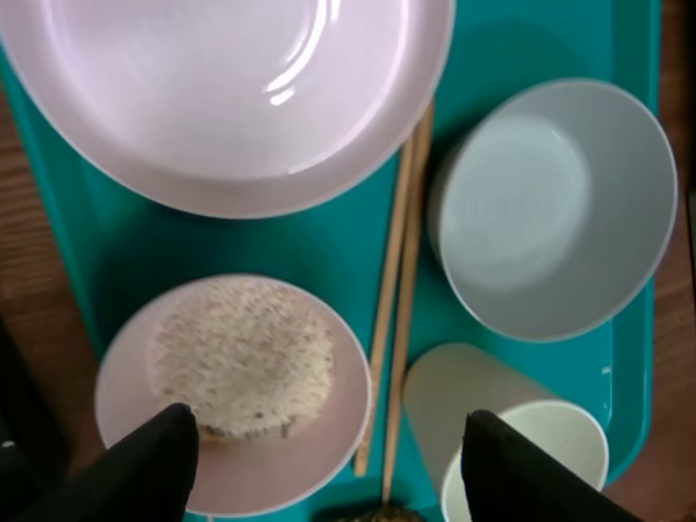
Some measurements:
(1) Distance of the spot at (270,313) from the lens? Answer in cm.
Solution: About 23.4 cm.
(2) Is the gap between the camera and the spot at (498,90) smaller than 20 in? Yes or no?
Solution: Yes.
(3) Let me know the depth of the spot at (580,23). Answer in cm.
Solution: Depth: 24.4 cm.
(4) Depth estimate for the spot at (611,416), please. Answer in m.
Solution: I'd say 0.312 m.
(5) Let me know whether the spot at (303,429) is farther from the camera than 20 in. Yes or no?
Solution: No.
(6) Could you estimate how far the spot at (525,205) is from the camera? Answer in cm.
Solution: Around 25.9 cm.
